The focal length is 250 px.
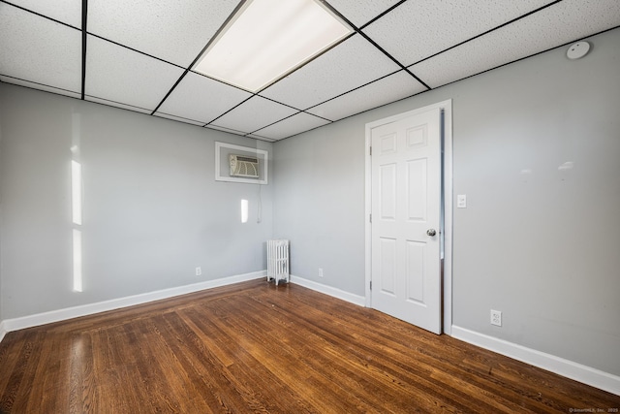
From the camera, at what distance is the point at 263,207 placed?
14.7 feet

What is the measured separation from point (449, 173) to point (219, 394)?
2.61 meters

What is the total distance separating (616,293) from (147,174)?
456cm

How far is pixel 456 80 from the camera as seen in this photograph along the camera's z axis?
2381 millimetres

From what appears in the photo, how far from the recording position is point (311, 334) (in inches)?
97.5

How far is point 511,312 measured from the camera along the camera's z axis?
209cm

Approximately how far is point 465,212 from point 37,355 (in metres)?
3.88

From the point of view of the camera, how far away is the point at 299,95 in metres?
2.68

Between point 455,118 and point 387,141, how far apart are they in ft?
2.35

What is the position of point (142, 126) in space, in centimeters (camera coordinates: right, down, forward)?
(-215, -104, 326)

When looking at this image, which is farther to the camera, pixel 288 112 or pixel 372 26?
pixel 288 112

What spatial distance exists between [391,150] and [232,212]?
261cm

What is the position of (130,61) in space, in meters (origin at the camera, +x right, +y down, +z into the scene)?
(-1.46, -1.18, 2.06)

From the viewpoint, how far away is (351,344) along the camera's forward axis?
229cm

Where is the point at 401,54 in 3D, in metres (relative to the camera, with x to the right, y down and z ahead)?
(0.72, -1.19, 1.98)

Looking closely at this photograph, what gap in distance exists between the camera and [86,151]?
2881 mm

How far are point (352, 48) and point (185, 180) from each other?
2.82m

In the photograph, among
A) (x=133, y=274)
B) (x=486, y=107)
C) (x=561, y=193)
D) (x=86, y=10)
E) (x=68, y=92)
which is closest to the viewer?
(x=86, y=10)

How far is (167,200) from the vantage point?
345cm

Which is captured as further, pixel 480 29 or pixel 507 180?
pixel 507 180

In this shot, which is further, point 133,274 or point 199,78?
point 133,274

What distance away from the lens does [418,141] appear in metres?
2.62

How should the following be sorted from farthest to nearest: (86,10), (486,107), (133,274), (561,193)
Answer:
1. (133,274)
2. (486,107)
3. (561,193)
4. (86,10)
